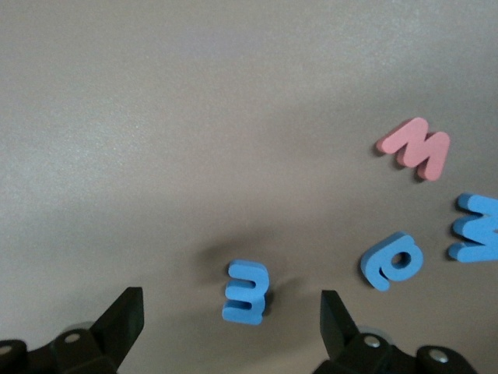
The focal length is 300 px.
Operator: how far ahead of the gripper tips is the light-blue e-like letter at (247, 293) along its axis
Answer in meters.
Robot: ~0.01 meters.
